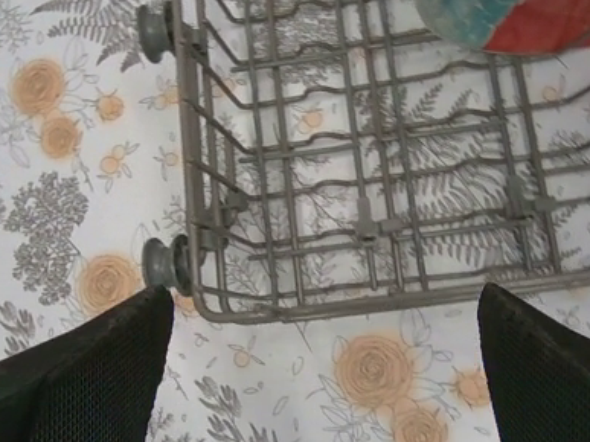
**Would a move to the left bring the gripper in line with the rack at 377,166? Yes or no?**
No.

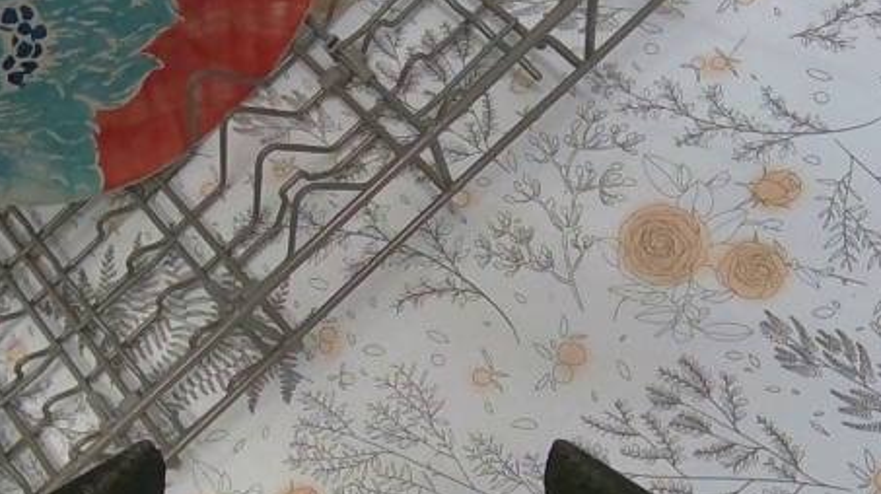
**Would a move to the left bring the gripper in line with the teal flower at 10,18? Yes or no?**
Yes.

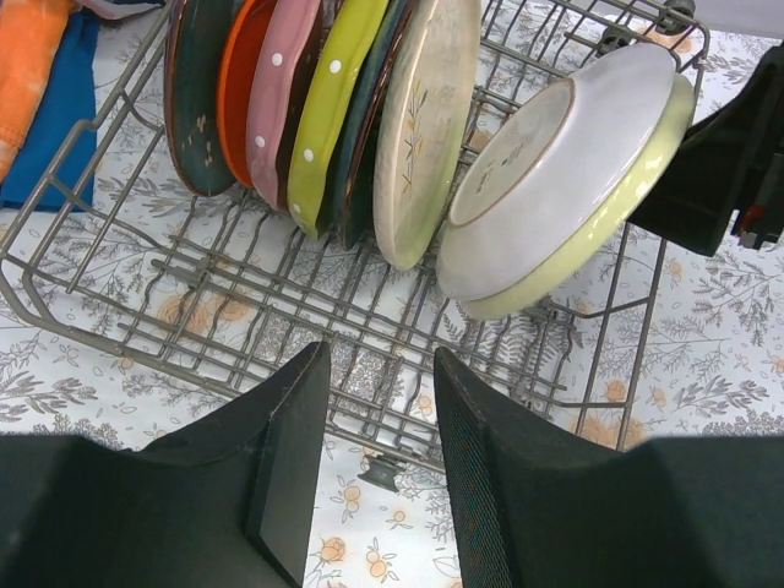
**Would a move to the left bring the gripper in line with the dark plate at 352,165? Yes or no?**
Yes.

